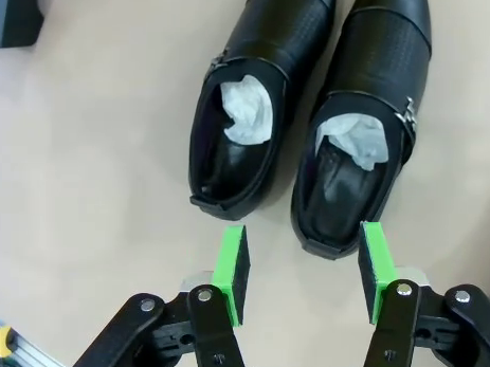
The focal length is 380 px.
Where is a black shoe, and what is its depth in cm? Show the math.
Position in the image: (275, 44)
Edge pixels: (218, 57), (302, 90)
Apparent size = √((302 − 218)² + (90 − 57)²) = 90 px
Actual size ≈ 7.1 cm
Distance from the camera = focal length × actual size / apparent size = 380 × 7.1 / 90 = 30.0 cm
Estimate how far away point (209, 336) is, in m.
0.081
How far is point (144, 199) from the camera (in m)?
0.380
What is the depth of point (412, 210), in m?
0.347
